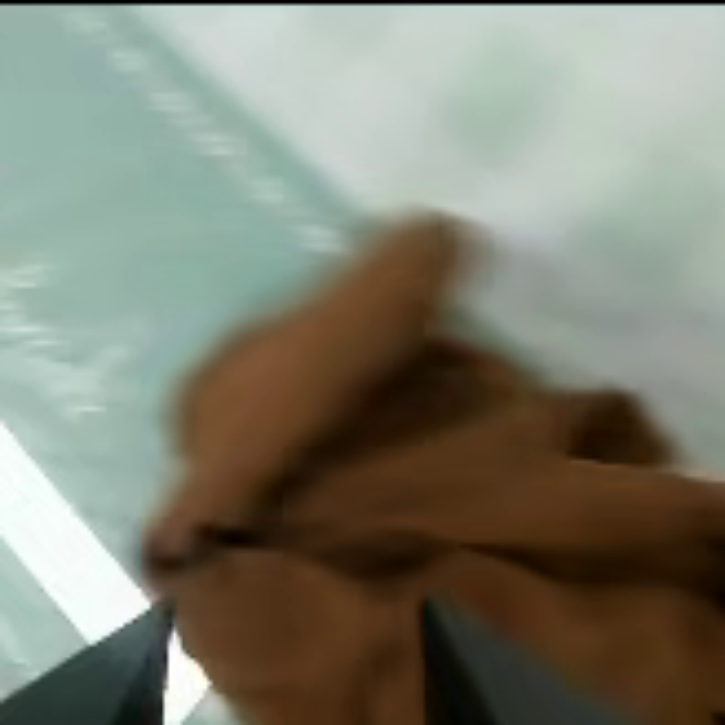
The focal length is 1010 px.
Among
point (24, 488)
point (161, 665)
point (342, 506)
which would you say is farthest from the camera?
point (24, 488)

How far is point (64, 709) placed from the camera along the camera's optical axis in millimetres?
135

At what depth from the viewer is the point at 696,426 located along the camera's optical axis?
336 millimetres

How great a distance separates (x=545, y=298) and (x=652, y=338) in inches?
1.54

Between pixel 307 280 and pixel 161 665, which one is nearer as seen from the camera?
pixel 161 665

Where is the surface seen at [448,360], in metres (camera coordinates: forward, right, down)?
(0.363, 0.030, -0.001)

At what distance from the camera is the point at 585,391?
0.351m

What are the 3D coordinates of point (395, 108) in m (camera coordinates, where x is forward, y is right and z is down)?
(0.397, 0.012, -0.097)

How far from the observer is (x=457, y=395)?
1.170 feet

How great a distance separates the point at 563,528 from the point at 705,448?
5.6 centimetres

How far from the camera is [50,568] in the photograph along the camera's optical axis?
18.28 inches

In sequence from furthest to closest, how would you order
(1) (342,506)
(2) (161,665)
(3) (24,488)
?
(3) (24,488) > (1) (342,506) > (2) (161,665)

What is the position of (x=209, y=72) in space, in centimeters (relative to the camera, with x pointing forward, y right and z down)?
(44.2, -6.6, -12.5)

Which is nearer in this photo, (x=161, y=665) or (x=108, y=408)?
(x=161, y=665)

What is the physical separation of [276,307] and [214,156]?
7.4cm

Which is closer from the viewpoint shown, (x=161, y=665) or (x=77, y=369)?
(x=161, y=665)

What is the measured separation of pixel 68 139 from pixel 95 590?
0.698ft

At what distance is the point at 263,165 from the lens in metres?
0.425

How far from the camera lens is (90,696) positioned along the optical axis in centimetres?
14.0

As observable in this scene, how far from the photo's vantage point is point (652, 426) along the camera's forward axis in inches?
13.39

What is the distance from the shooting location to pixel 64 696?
139 millimetres

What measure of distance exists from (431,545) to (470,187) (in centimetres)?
13.4

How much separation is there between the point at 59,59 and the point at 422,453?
0.281 metres
